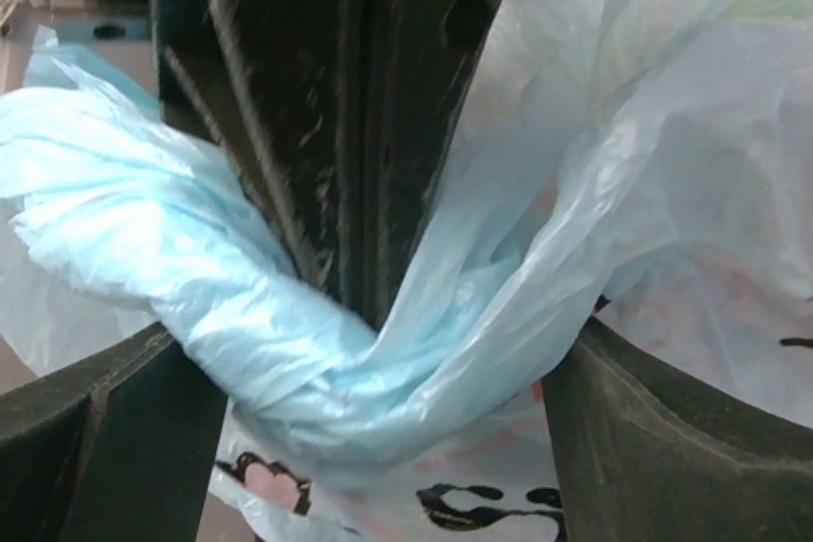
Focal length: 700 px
1. Say the depth of the bag at (360, 366). Tell me briefly.
Maybe 10.8 centimeters.
2. Tell me the sideways distance I'd have to cover to line up with the bag at (360, 366). Tell me briefly.
Maybe 0.2 centimeters left.
